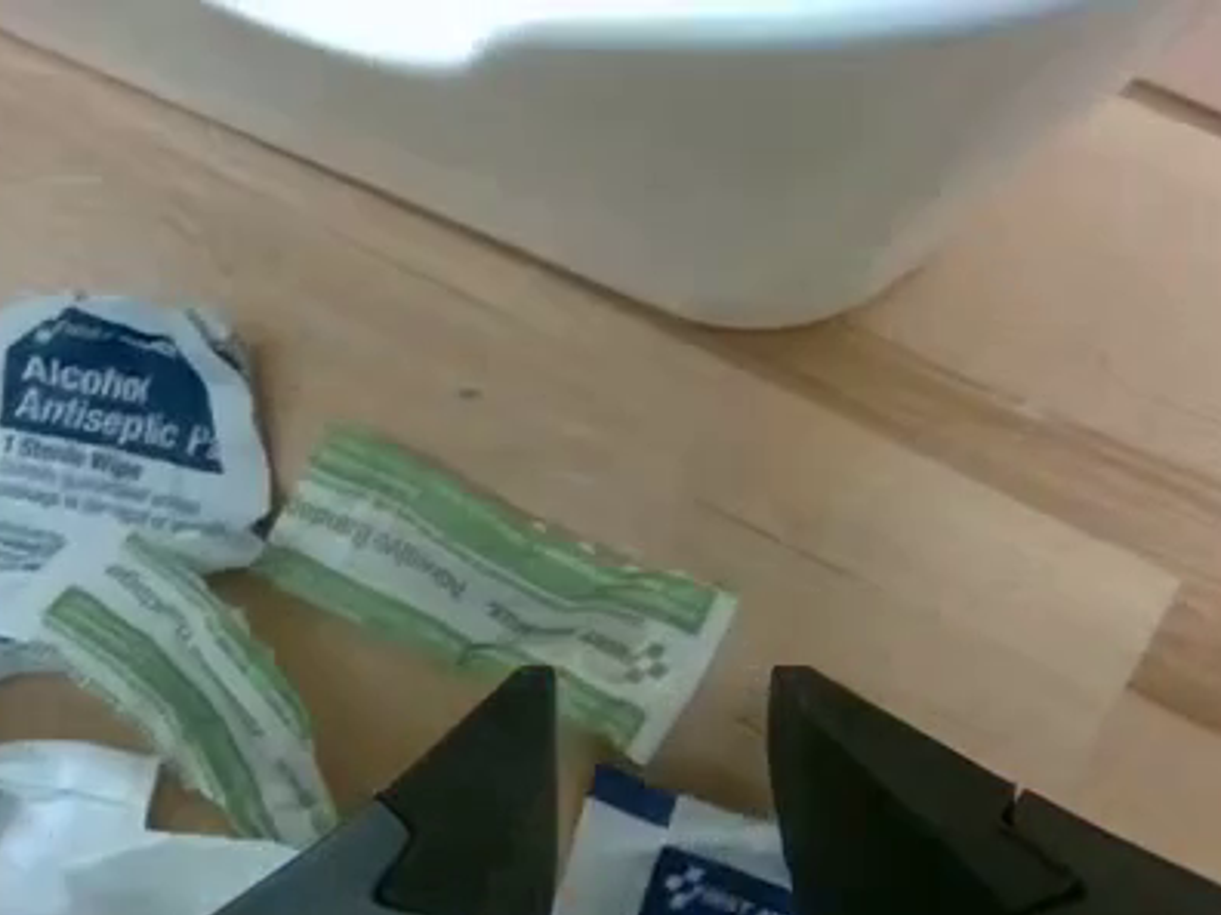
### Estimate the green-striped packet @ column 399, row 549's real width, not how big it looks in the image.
1.9cm.

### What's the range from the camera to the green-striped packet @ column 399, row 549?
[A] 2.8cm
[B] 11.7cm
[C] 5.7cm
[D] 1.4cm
B

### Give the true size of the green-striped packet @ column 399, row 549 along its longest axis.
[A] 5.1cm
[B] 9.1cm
A

